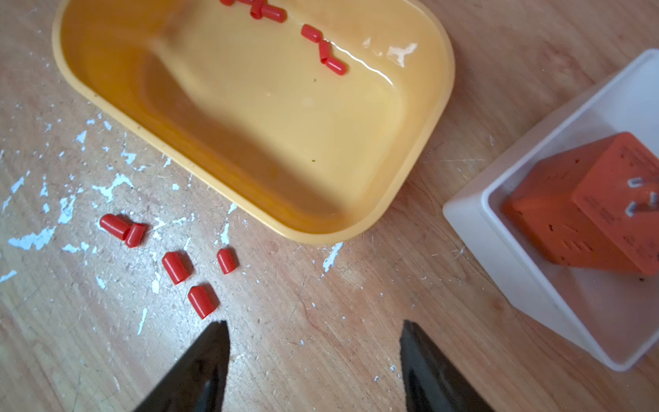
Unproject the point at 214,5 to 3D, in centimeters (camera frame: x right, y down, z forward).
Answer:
(-10.8, -17.4, 22.9)

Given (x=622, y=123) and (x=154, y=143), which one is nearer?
(x=154, y=143)

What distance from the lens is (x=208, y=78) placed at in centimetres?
22.3

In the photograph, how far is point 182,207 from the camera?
0.21m

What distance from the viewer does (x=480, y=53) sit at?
0.24 meters

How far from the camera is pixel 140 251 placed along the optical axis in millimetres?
210

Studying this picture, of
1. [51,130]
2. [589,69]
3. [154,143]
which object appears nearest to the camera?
[154,143]

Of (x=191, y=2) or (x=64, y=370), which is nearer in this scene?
(x=64, y=370)

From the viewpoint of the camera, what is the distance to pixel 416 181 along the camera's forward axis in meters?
0.22

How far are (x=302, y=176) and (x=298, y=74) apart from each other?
8.7cm

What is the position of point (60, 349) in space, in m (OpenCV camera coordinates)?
(-0.210, 0.104, 0.202)

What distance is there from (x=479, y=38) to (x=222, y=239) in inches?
11.17

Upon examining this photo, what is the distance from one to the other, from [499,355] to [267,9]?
1.092ft

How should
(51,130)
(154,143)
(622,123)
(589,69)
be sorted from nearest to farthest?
(154,143) < (622,123) < (51,130) < (589,69)

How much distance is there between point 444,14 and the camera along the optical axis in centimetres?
23.8

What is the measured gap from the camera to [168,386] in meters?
0.07

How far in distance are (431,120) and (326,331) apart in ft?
0.54

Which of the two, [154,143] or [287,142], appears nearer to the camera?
[154,143]

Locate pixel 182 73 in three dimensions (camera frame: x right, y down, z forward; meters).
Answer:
(-0.131, -0.111, 0.222)

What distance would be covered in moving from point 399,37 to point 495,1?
0.392 ft

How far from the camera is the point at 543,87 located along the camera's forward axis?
236mm

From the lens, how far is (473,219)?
0.559ft

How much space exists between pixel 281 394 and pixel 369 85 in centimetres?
24.5
